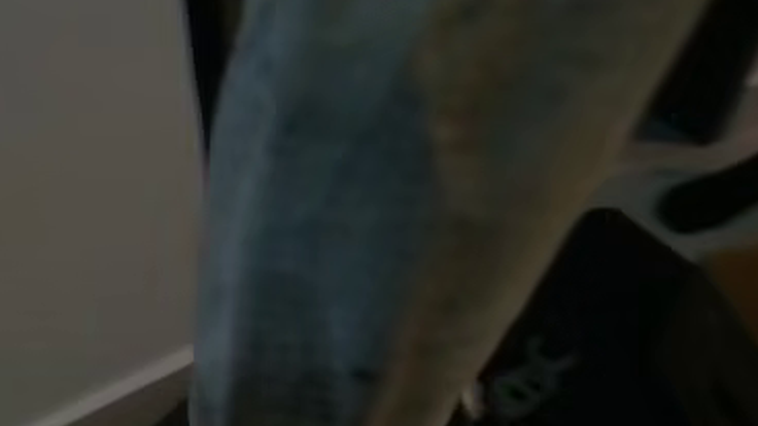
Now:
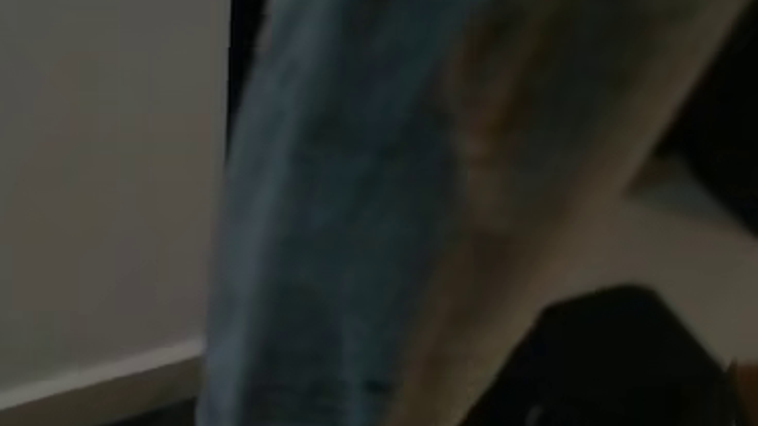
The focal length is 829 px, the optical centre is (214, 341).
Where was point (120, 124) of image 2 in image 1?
[110, 147]
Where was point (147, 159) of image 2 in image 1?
[138, 175]
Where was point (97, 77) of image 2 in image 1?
[83, 107]
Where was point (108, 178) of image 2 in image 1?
[106, 198]
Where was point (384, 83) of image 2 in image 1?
on the gripper
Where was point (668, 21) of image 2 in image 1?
on the gripper
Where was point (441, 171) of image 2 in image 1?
on the gripper
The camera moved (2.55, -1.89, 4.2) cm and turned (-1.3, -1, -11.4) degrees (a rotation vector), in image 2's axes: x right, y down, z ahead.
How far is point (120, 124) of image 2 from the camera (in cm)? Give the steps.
In image 1: (110, 147)
Lens distortion: small
Without the rotation = (110, 147) rotated by (1.3, 1, 11.4) degrees = (166, 112)
Shift in x = 166 − 120 = 46 px
Pixels from centre = 166 − 214 = -48 px
Depth = (focal length × move right − pixels from centre × move ahead) ÷ shift = (829 × 2.55 − (-48) × 4.2) ÷ 46 = (2113.95 − (-201.6)) ÷ 46 = 2315.55 ÷ 46 = 50.3 cm
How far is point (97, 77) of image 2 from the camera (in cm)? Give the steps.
In image 1: (83, 107)
Lens distortion: small
Without the rotation = (83, 107) rotated by (1.3, 1, 11.4) degrees = (148, 67)
Shift in x = 148 − 97 = 51 px
Pixels from centre = 148 − 214 = -66 px
Depth = (focal length × move right − pixels from centre × move ahead) ÷ shift = (829 × 2.55 − (-66) × 4.2) ÷ 51 = (2113.95 − (-277.2)) ÷ 51 = 2391.15 ÷ 51 = 46.9 cm
